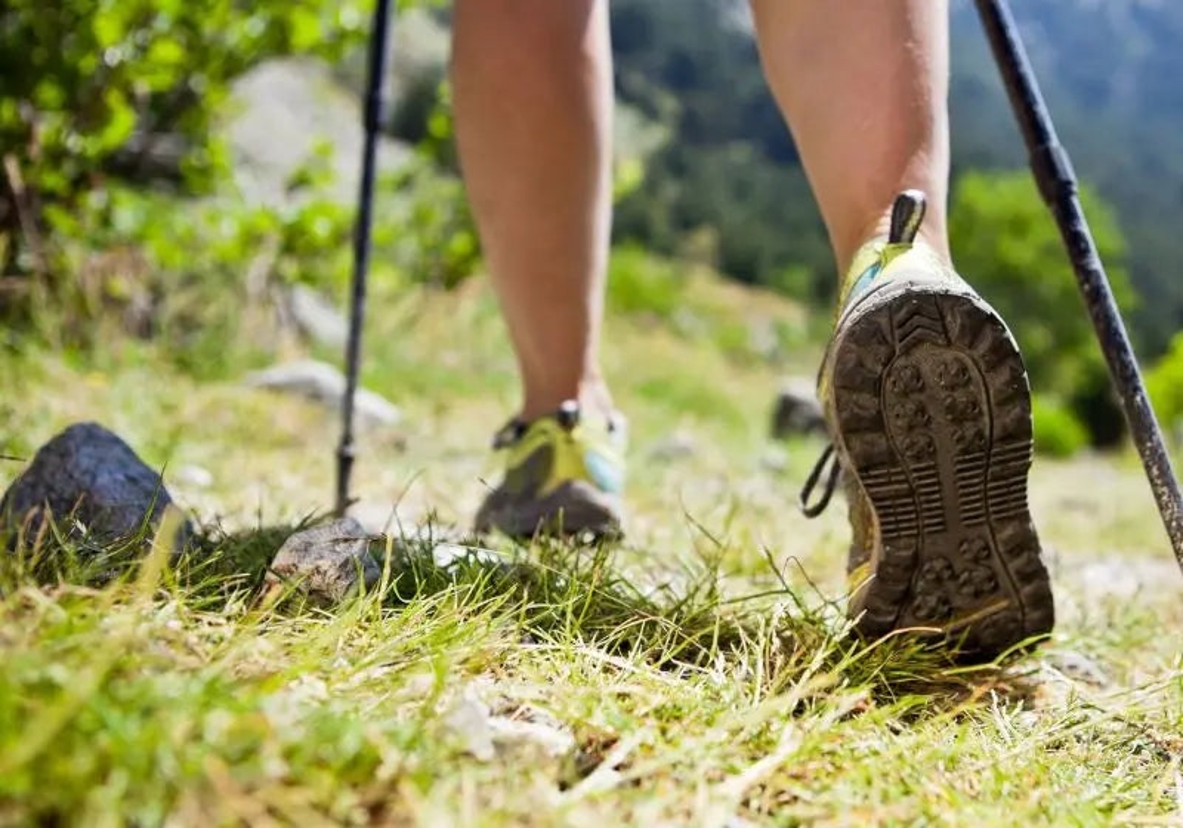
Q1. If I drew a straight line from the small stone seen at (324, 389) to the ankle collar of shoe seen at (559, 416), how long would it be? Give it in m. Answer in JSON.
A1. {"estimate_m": 0.864}

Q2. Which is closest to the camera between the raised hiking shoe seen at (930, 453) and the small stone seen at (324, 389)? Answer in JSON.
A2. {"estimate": "raised hiking shoe"}

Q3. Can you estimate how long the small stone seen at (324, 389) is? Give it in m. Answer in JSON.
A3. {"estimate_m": 0.188}

